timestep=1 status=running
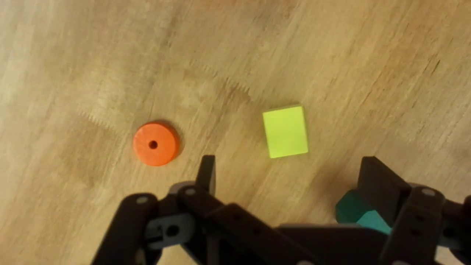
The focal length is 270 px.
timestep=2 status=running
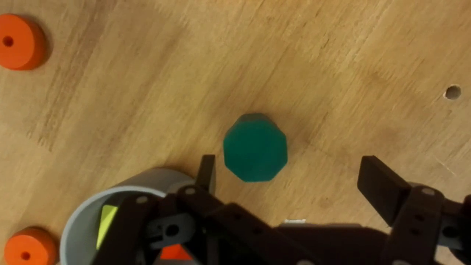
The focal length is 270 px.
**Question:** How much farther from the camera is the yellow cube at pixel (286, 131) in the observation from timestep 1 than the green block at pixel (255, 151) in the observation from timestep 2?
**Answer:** 0.037 m

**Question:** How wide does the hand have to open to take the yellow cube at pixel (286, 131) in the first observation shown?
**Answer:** 0.029 m

